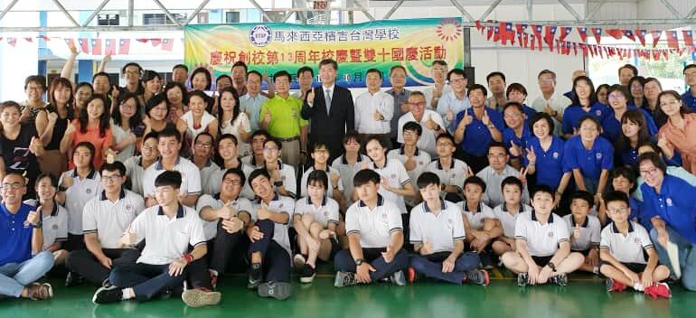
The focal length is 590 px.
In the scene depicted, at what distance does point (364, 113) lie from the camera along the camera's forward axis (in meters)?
5.57

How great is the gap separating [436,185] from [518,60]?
10.9 metres

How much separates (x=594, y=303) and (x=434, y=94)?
111 inches

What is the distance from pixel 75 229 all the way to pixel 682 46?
11111 millimetres

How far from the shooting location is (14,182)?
12.4ft

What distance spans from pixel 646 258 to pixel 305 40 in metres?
4.93

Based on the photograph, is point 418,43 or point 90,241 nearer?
point 90,241

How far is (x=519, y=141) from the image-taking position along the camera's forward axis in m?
5.12

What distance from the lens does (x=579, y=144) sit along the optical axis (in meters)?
4.61

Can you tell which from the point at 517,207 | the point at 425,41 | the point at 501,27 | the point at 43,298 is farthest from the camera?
the point at 501,27

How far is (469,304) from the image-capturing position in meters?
3.64

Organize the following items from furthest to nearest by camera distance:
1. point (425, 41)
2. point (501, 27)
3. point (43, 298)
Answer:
point (501, 27) → point (425, 41) → point (43, 298)

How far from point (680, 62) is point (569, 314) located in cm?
2425

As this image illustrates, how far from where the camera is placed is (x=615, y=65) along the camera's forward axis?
81.5ft

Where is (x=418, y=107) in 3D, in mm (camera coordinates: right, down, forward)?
(640, -468, 5353)

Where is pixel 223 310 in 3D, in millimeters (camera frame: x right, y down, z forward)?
(-750, 913, 3544)

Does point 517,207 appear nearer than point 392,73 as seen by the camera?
Yes

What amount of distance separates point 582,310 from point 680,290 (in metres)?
0.93

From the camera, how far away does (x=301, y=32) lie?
767 cm

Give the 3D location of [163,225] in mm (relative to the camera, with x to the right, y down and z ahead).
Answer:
(-1199, 431, 3827)

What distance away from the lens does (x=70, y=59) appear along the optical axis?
5600 millimetres

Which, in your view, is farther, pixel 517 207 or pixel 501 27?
pixel 501 27

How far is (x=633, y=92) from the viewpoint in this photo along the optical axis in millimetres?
5360
